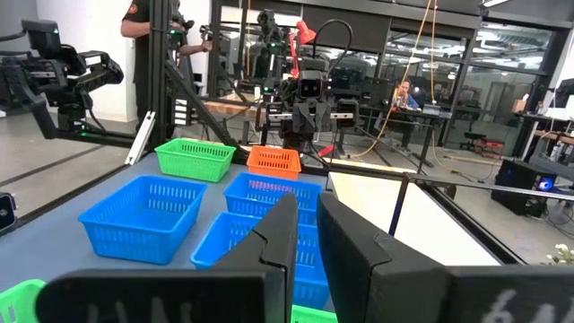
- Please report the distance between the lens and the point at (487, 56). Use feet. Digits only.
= 14.0
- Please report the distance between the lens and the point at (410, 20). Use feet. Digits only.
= 14.0
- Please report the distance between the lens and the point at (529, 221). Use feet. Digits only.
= 9.0
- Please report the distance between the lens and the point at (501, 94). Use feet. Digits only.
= 14.1
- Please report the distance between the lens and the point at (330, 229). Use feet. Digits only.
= 0.3
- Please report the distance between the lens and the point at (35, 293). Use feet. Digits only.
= 0.8
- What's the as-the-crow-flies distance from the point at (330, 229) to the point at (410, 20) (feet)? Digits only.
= 16.5
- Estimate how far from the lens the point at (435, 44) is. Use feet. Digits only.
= 14.2
